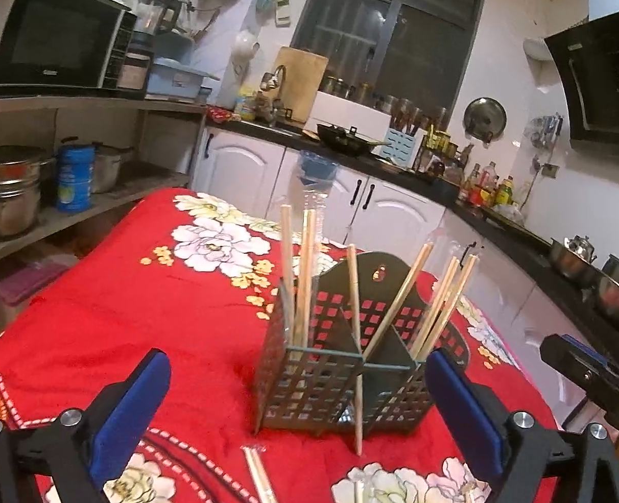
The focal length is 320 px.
Q: distance from the dark perforated utensil holder @ (327, 391) to point (169, 48)?
Options: 3277 millimeters | 1497 millimeters
A: 1497 millimeters
Q: the depth at the dark perforated utensil holder @ (327, 391)?
Options: 68 millimeters | 126 millimeters | 233 millimeters
A: 233 millimeters
Q: Distance from camera: which is greater, point (169, 48) or the red flowered cloth @ (102, 319)?
Options: the red flowered cloth @ (102, 319) | point (169, 48)
A: point (169, 48)
Q: Which has the larger depth value, point (212, 103) or point (315, 486)?
Options: point (315, 486) | point (212, 103)
A: point (212, 103)
Q: If I'm looking through this camera, how far away is point (152, 138)?
Options: 4648 millimeters | 2578 millimeters | 1430 millimeters
A: 1430 millimeters
Q: Given point (378, 247) and point (405, 436), return the one farther from the camera.
Options: point (405, 436) | point (378, 247)
A: point (378, 247)
Q: Looking at this photo, what's the depth of point (103, 120)?
Options: 716 millimeters | 1730 millimeters | 1113 millimeters
A: 1113 millimeters
